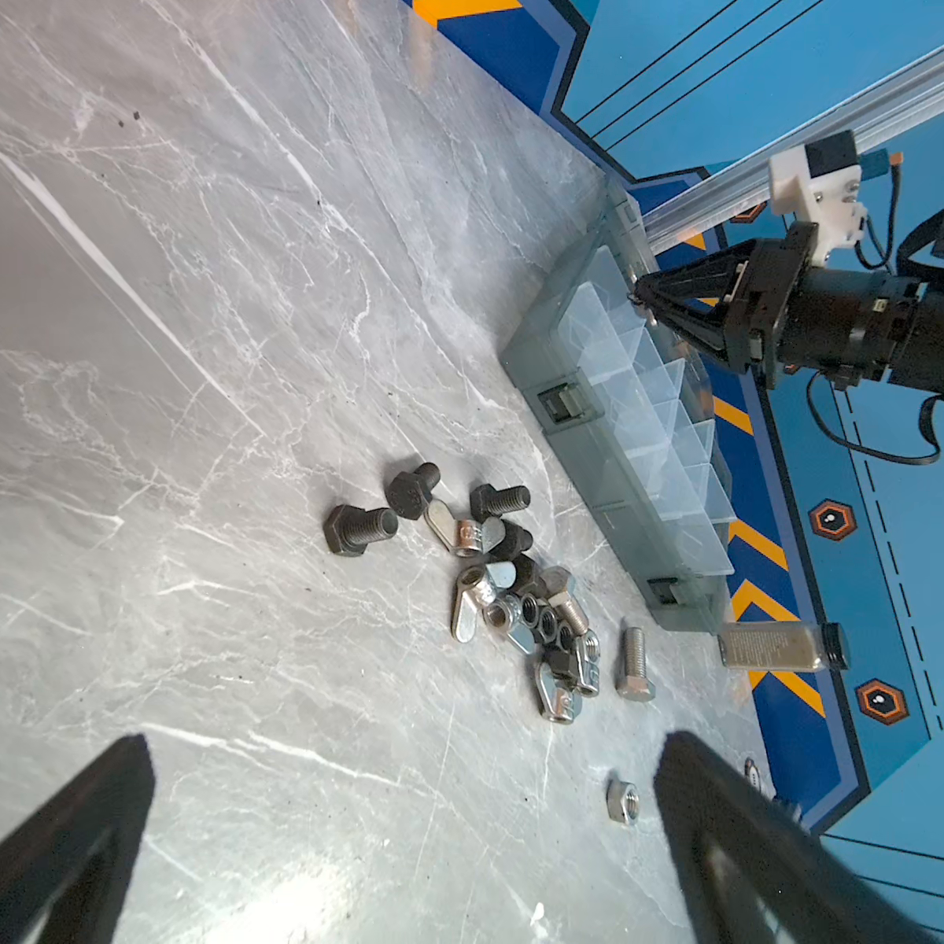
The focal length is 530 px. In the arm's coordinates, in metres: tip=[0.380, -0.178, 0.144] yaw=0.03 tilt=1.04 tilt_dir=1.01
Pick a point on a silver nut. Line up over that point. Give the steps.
Silver nut: at (623, 804)
Going straight down, the gripper lands at: (142, 719)
Offset right in the image ~ 0.328 m
Offset up in the image ~ -0.072 m
Image right, in the arm's axes = (cos(yaw), sin(yaw)) = (cos(0.03), sin(0.03)) = (1.000, 0.030)
Image up, in the arm's axes = (-sin(yaw), cos(yaw)) = (-0.030, 1.000)
Move = offset right * image right + offset up * image up = 0.328 * (1.000, 0.030) + (-0.072) * (-0.030, 1.000) = (0.330, -0.062) m
New position = tip + move = (0.380, -0.178) + (0.330, -0.062) = (0.710, -0.240) m
Distance to move = sqrt(0.330**2 + (-0.062)**2) = 0.336 m
Already lined up (within 0.02 m)? 0.336 >= 0.02, so no
